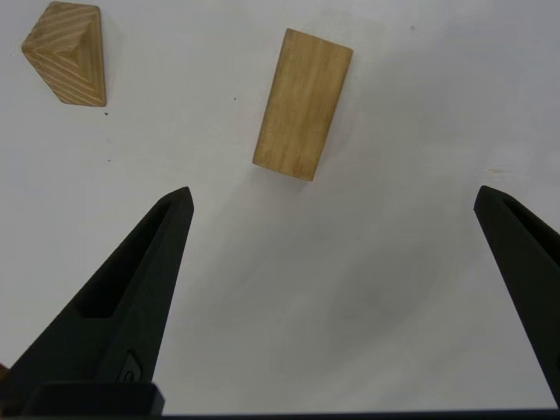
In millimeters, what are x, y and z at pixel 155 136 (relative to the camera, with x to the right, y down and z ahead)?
(-66, -39, 207)

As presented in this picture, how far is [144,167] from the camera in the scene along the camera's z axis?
0.214 metres

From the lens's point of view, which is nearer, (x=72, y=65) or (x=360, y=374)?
(x=72, y=65)

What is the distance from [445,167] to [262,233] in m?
0.106

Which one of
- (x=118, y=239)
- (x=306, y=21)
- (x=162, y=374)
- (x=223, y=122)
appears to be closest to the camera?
(x=306, y=21)

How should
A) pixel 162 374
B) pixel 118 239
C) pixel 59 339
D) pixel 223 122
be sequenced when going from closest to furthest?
pixel 59 339
pixel 223 122
pixel 118 239
pixel 162 374

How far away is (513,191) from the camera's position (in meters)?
0.190

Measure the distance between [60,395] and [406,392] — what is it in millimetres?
231

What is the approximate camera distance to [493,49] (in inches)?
6.74

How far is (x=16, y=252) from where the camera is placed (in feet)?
0.794

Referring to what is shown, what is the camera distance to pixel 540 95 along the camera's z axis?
0.571 ft

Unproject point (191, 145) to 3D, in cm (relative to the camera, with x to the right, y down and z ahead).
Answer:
(-4.7, -3.4, 20.6)

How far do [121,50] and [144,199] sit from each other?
0.256 feet

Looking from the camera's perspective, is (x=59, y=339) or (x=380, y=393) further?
(x=380, y=393)

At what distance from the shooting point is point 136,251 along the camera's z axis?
0.097 meters

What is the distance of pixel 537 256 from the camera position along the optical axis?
0.284 ft

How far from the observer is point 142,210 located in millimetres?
222

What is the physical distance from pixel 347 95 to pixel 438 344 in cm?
15.9

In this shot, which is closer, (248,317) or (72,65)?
(72,65)

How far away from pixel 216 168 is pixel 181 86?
4.5 centimetres

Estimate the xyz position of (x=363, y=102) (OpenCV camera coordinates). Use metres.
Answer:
(0.042, -0.054, 0.187)

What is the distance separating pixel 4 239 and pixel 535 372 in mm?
337

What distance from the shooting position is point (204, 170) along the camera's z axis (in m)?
0.209
